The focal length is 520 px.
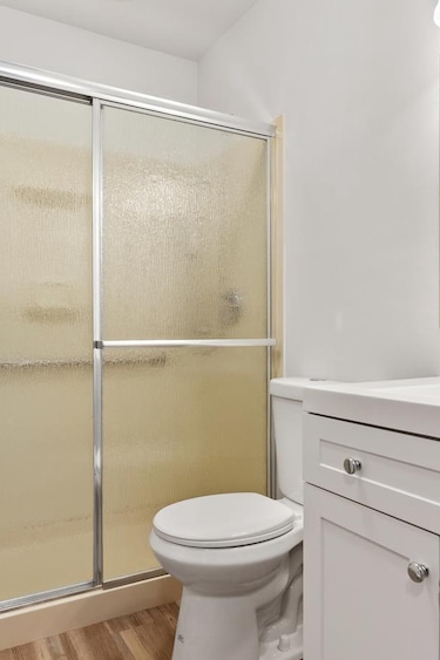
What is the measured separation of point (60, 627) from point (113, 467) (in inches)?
21.8

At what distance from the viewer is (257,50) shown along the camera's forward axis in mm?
2269

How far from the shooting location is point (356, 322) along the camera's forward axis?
5.70ft

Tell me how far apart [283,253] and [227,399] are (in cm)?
64

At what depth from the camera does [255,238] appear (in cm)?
219

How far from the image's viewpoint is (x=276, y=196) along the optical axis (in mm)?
2191

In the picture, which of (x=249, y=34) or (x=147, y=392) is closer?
(x=147, y=392)

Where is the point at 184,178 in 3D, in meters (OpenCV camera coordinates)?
(-0.14, -0.58, 2.04)

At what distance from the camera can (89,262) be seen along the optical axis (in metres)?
1.85

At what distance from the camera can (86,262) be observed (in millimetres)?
1849

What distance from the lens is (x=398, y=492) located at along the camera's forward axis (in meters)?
0.94

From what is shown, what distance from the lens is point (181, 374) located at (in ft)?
6.61

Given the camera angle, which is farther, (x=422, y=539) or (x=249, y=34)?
(x=249, y=34)

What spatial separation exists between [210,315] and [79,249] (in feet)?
1.84

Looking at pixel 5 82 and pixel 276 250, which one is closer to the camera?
pixel 5 82

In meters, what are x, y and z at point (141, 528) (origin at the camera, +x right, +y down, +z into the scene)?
(-0.29, 0.75, 1.93)

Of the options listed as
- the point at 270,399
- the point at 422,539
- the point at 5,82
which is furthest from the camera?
the point at 270,399

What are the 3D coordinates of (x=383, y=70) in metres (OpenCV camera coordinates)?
(0.51, -0.80, 1.64)

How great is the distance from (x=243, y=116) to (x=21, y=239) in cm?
120

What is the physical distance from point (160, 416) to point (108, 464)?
255 millimetres

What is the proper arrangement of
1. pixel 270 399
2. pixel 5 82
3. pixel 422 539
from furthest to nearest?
pixel 270 399, pixel 5 82, pixel 422 539

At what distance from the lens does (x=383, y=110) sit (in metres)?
1.64

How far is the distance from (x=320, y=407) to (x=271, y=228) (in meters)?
1.22
